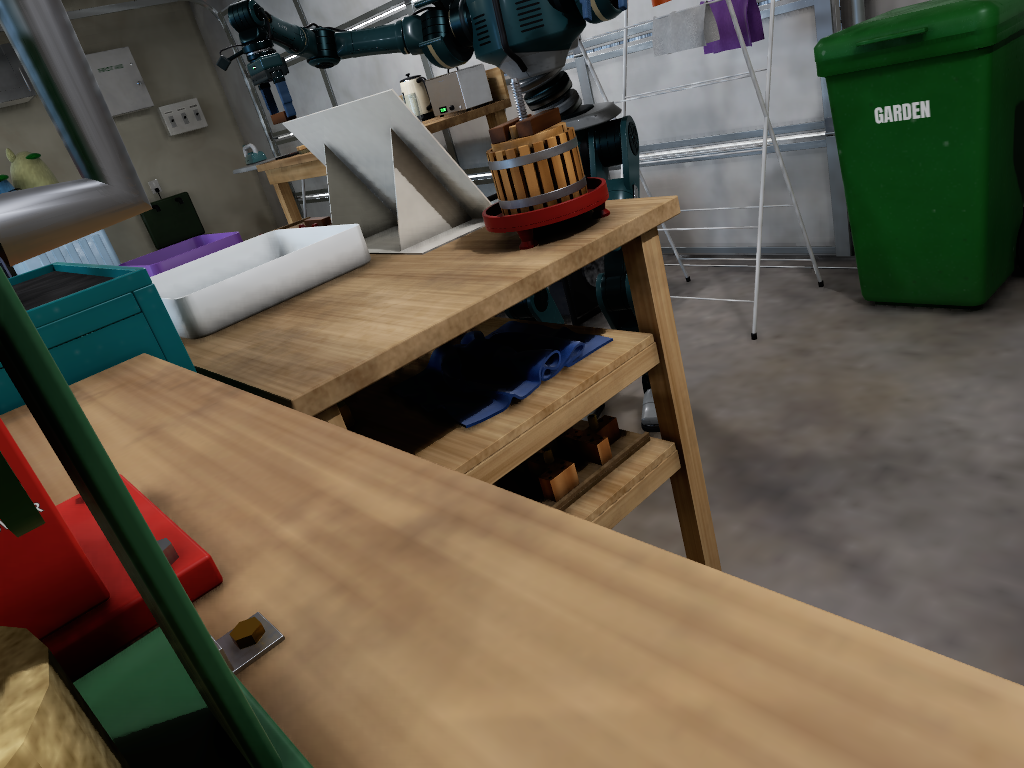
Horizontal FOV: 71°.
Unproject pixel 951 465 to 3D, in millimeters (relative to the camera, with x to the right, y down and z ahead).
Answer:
(984, 182, 1620)

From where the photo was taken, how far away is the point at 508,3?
64.85 inches

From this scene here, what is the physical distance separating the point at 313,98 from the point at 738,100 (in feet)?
11.355

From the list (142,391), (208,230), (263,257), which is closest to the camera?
(142,391)

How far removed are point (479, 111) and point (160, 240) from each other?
3933 mm

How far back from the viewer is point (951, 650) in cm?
120.3

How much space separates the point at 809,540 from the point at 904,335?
1.021 meters

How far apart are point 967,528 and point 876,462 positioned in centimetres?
28.6

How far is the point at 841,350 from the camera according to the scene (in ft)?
7.349

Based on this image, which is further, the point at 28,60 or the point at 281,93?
the point at 281,93

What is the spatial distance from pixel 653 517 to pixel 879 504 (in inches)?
19.32

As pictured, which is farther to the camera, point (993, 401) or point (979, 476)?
point (993, 401)

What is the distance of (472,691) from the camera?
0.203 m

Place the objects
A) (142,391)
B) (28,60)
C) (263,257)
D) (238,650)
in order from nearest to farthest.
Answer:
(28,60), (238,650), (142,391), (263,257)

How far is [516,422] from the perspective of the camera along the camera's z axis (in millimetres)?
1027

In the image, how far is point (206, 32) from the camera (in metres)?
6.151

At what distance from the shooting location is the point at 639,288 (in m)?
1.167

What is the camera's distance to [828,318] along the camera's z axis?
2.469 m

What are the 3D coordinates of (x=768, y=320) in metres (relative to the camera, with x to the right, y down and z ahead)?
(0.916, -0.227, 2.585)

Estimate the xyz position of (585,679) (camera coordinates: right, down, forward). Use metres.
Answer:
(0.020, 0.080, 0.196)

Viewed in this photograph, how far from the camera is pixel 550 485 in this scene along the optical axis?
3.843ft

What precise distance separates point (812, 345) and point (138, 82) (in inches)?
226.69

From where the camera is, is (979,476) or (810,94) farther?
(810,94)
